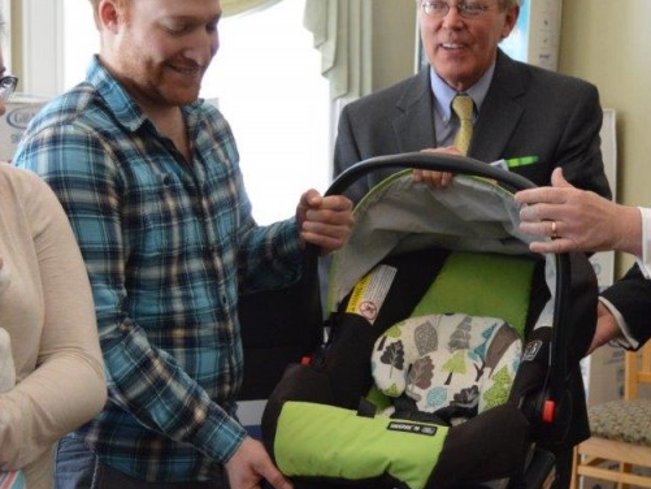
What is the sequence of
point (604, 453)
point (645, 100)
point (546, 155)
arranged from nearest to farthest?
point (546, 155) → point (604, 453) → point (645, 100)

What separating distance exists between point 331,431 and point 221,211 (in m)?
0.45

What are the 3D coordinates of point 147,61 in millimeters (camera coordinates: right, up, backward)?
(-261, 268, -1724)

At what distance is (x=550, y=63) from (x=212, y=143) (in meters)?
3.66

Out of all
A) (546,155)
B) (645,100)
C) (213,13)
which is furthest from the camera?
(645,100)

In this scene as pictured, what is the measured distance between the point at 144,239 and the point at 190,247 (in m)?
0.08

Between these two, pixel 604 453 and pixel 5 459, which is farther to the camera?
pixel 604 453

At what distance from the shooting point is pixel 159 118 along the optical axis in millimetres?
1809

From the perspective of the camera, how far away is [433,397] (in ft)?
6.38

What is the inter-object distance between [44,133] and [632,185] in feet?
11.4

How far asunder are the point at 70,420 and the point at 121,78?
0.55m

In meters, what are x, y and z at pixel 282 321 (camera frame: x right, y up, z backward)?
(-0.08, -0.15, -2.30)

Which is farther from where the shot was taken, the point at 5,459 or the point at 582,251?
the point at 582,251

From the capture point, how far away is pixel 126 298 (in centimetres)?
174

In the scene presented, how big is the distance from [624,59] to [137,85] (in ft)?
11.4

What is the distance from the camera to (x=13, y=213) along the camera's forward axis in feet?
5.07

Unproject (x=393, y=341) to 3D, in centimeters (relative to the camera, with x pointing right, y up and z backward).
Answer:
(12, -17, -200)

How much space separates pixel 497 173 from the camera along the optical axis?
1.69m

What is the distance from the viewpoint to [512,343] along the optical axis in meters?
1.98

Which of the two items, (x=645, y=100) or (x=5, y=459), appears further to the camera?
(x=645, y=100)

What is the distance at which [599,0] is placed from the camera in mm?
5016

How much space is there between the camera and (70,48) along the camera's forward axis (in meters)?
5.65

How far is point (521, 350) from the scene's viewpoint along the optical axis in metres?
1.96
